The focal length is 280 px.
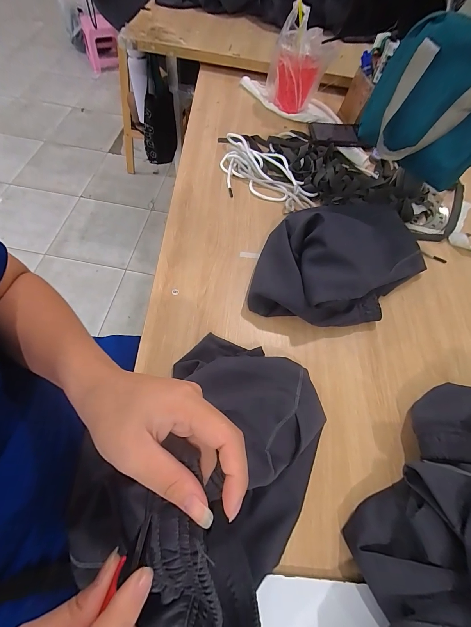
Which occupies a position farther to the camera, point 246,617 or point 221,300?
point 221,300

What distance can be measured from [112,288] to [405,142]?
47.39 inches

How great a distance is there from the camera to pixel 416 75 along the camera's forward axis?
15.13 inches

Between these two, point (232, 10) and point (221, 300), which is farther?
point (232, 10)

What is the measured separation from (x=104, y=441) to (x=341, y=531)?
317 mm

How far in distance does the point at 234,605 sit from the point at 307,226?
0.456 metres

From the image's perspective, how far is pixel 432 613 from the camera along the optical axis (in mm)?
287

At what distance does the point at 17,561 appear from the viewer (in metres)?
0.282

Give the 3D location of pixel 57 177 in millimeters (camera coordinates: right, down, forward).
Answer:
(-1037, -796, 1558)

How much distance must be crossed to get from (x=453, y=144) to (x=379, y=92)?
0.479 ft

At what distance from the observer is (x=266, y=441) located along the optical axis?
1.081ft

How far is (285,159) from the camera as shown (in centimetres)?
58.6

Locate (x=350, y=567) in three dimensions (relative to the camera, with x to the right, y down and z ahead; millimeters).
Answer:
(125, 279, 342)

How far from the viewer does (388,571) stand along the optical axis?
12.32 inches

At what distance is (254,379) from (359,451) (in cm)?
17.0

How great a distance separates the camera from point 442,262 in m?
0.545

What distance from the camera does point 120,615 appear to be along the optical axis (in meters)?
0.154

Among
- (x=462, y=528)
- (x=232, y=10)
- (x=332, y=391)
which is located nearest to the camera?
(x=462, y=528)

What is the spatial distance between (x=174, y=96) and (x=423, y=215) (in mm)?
1045

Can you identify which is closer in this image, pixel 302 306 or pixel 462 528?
pixel 462 528

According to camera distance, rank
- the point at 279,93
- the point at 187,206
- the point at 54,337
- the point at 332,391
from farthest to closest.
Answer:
1. the point at 279,93
2. the point at 187,206
3. the point at 332,391
4. the point at 54,337

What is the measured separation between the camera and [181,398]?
0.187m

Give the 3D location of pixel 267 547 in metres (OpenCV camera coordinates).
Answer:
(0.033, 0.249, 0.325)
